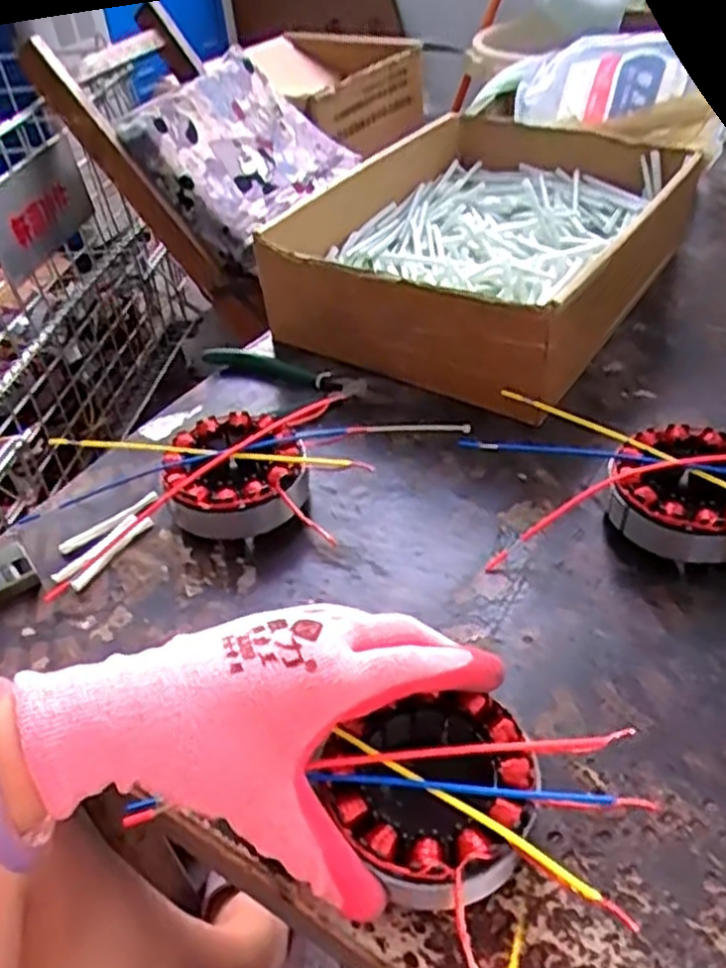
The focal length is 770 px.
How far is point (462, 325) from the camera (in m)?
0.585
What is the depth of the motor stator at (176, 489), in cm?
46.4
